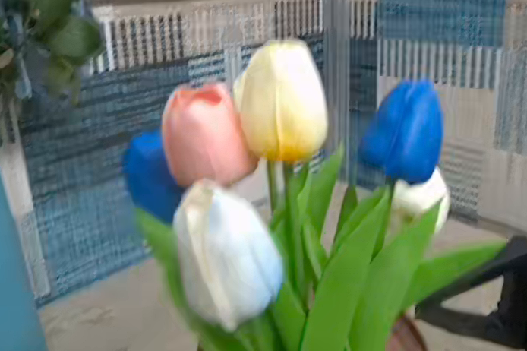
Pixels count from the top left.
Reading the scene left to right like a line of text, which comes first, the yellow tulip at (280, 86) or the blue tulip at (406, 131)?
the yellow tulip

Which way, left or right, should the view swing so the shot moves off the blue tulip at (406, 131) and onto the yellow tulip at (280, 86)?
left

